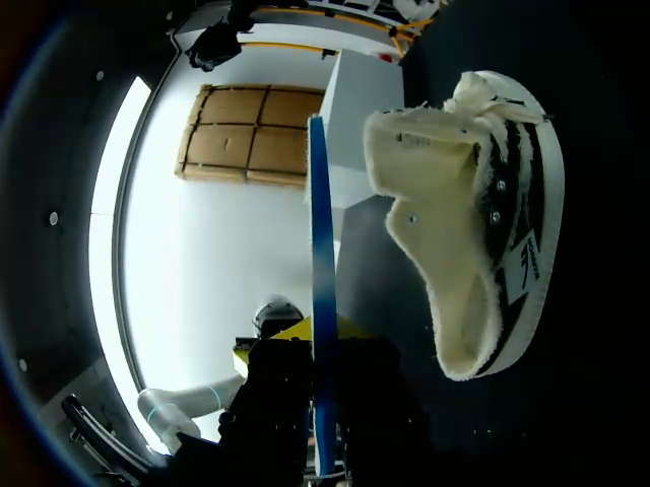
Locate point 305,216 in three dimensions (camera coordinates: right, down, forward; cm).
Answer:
(-14.1, -16.8, 152.8)

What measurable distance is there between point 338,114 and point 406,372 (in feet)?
1.356

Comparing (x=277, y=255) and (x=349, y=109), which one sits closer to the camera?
(x=349, y=109)

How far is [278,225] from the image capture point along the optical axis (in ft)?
4.930

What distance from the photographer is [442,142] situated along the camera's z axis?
0.400 feet

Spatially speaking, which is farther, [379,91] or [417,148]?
[379,91]

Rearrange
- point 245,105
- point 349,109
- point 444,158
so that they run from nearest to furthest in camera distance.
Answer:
point 444,158 → point 349,109 → point 245,105

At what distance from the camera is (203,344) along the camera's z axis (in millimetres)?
1421

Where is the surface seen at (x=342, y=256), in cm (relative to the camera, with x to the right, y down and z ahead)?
(5.6, 5.1, 67.4)

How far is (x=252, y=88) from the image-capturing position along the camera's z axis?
4.314 ft

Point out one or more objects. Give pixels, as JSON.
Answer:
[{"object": "cream shoe", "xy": [467, 233]}, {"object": "insole", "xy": [317, 255]}]

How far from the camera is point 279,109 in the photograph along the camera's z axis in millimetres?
1341

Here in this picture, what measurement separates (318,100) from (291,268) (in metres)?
1.276

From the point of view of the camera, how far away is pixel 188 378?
4.435ft

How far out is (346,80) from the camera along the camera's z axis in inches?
12.50

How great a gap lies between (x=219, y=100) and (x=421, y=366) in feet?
6.274

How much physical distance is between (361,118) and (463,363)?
368 millimetres

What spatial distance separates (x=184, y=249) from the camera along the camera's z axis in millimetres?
1399
